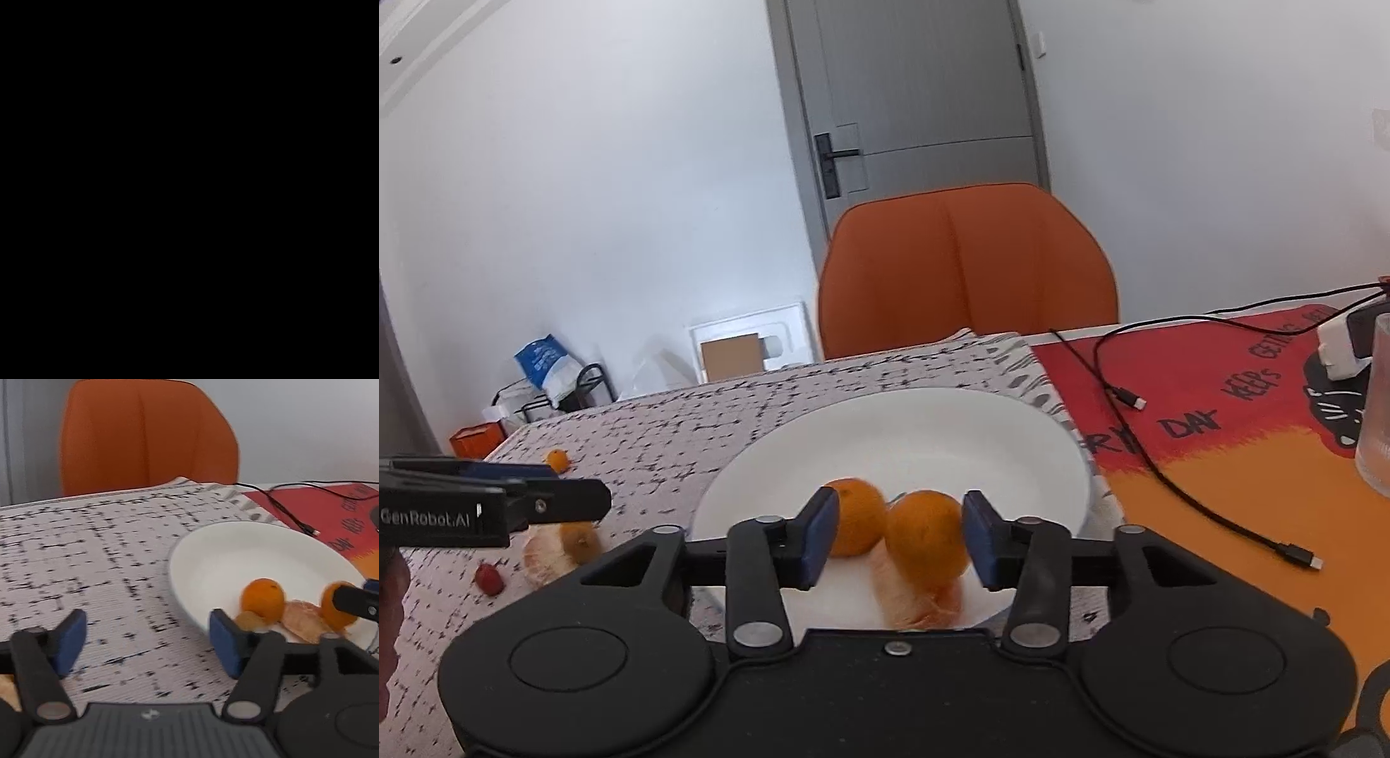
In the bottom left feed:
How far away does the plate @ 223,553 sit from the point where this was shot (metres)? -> 0.340 metres
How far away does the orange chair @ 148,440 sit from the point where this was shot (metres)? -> 0.744 metres
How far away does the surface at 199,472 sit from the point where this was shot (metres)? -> 0.807 metres
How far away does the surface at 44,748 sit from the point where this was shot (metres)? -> 0.047 metres
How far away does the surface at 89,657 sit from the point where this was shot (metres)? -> 0.231 metres
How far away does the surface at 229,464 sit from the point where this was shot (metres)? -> 0.802 metres
